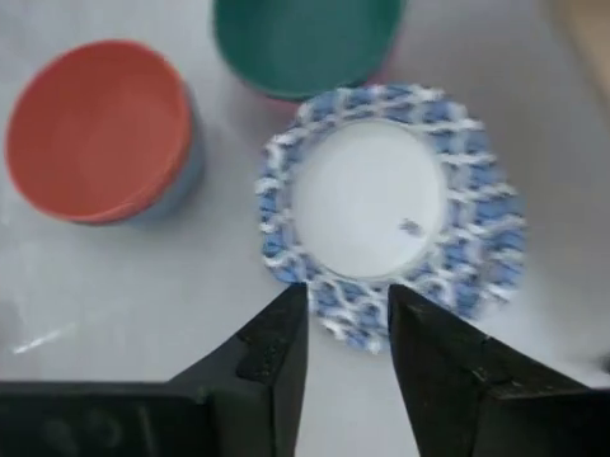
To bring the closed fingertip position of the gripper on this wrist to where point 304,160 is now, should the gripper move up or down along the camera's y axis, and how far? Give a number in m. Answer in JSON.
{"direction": "up", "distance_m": 0.070}

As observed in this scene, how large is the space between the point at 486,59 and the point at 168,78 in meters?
0.284

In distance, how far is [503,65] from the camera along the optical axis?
0.373 meters

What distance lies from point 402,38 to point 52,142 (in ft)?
1.075

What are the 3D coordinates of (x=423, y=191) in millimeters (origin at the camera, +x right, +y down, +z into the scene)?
(99, -31, 342)

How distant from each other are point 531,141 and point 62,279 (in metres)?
0.443

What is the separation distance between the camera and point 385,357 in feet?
1.072

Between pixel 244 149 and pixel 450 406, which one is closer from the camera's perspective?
pixel 450 406

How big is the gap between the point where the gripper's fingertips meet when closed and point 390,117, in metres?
0.234

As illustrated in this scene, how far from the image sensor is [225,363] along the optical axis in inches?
2.52

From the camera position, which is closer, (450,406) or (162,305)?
(450,406)

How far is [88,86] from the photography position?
13.91 inches

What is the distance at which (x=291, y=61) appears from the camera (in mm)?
363

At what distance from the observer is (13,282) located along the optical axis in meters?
0.391

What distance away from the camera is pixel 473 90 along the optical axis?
1.220 ft

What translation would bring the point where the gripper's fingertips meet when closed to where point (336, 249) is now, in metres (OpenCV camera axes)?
(0.015, -0.002, 0.236)

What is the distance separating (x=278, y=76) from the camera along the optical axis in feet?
1.168

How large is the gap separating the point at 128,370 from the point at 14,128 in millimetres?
216

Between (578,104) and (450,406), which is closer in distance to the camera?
(450,406)

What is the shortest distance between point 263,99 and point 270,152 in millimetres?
135

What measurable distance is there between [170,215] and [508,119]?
317 mm

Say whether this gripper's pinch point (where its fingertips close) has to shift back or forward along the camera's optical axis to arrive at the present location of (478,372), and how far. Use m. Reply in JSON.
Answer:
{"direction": "back", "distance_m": 0.048}

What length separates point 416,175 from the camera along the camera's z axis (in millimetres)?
343

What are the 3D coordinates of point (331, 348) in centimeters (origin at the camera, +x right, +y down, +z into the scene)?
(2.1, 9.8, 33.4)

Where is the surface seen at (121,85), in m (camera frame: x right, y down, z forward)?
(-0.162, -0.126, 0.362)
